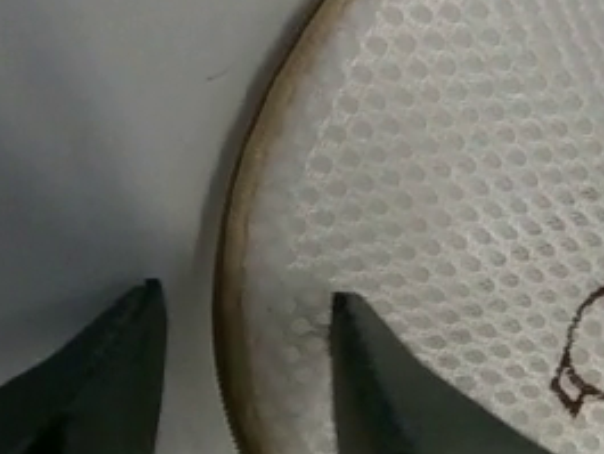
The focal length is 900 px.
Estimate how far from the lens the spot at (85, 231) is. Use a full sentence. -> The range from the camera to the spot at (85, 231) is 0.14 m.
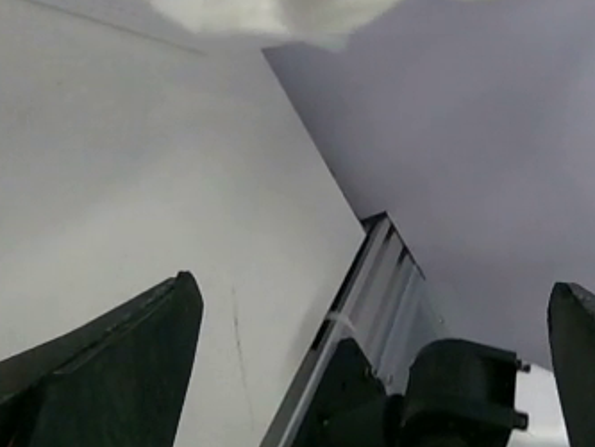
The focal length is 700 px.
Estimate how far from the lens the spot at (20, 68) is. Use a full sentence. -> The range from the camera to the spot at (20, 68) is 0.41 m.
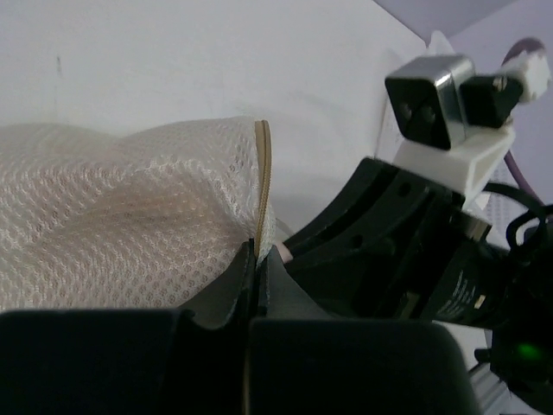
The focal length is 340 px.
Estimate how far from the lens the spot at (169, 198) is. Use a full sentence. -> The range from the camera to the spot at (169, 198) is 0.15 m.
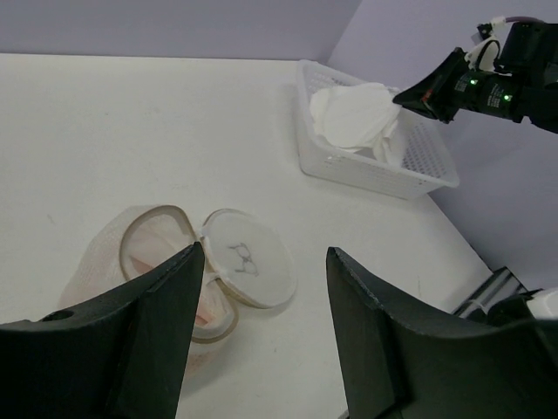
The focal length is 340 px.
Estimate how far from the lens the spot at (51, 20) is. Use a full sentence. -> The range from the camera to the spot at (51, 20) is 0.53 m.
